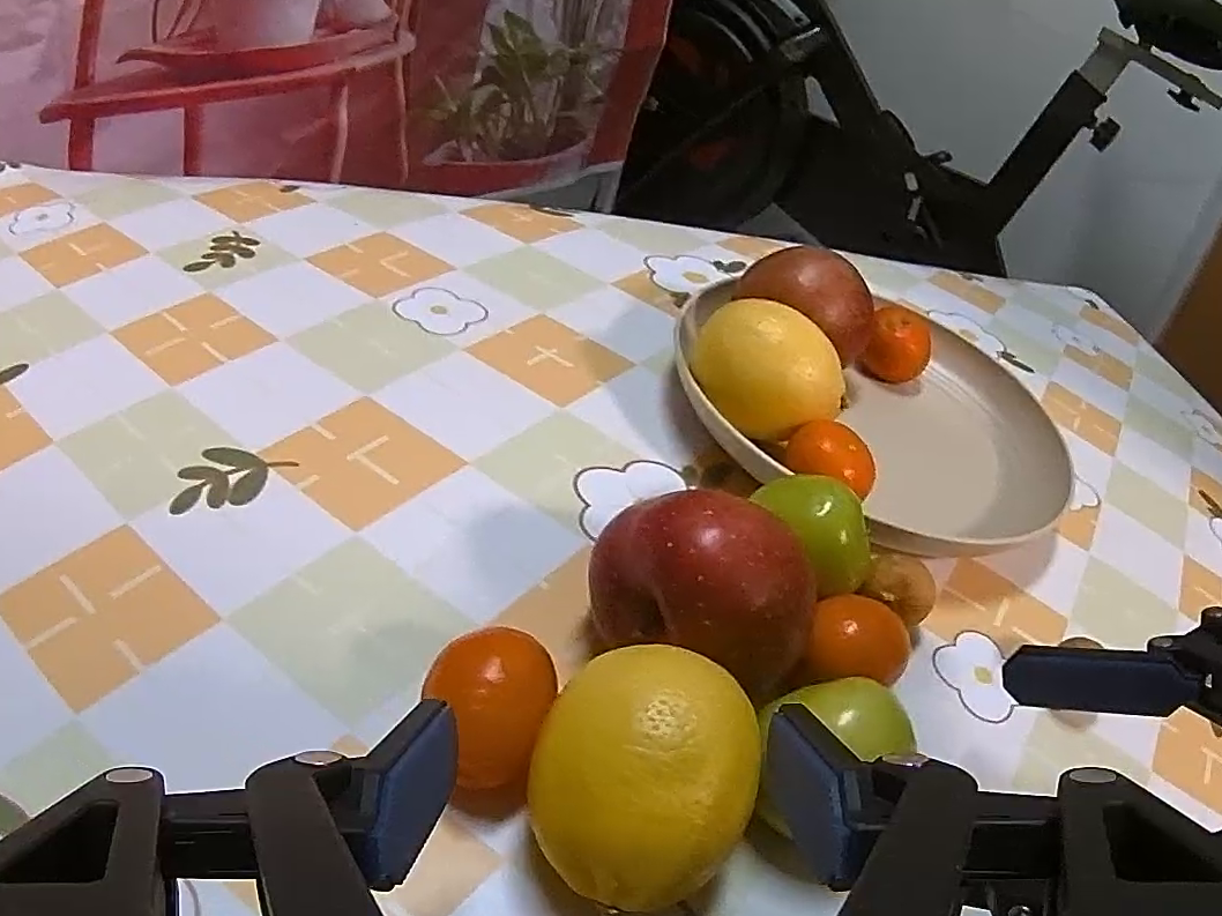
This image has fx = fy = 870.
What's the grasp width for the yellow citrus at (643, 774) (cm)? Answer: About 5.1 centimeters
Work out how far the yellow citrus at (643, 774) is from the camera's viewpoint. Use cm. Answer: About 17.9 centimeters
